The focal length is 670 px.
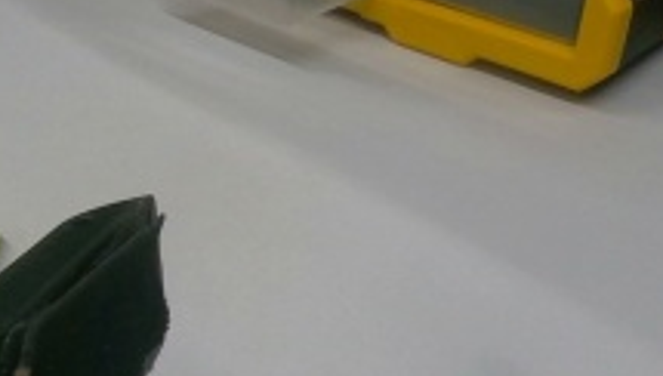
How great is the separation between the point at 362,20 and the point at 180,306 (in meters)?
0.27

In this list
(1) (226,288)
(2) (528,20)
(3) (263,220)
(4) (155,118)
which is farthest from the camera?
(2) (528,20)

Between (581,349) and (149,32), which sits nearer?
(581,349)

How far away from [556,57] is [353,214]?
144mm

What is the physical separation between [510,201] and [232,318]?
116mm

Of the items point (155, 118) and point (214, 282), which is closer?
point (214, 282)

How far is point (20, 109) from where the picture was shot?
316 mm

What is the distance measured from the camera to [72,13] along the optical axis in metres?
0.42

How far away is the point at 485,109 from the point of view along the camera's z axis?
32.2cm

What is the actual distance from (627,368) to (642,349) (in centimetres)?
1.0

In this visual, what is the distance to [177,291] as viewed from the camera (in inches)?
8.42

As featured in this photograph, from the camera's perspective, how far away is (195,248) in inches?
9.11

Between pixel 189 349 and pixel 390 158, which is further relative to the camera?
pixel 390 158

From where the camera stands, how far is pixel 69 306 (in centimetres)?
7.1

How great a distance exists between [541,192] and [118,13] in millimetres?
291

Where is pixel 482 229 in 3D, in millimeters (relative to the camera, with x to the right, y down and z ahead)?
(55, 15, 240)

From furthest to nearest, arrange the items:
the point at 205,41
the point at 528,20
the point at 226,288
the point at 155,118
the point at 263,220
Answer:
the point at 205,41 > the point at 528,20 > the point at 155,118 > the point at 263,220 > the point at 226,288

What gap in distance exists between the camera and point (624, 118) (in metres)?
0.32

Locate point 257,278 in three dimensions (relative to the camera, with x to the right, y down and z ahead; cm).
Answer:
(-2.3, 2.9, 21.8)

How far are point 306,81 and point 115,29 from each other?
0.437ft

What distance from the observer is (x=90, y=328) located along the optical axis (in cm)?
7.5

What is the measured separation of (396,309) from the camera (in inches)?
8.11

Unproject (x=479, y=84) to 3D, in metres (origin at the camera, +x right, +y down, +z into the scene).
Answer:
(0.077, -0.054, 0.345)
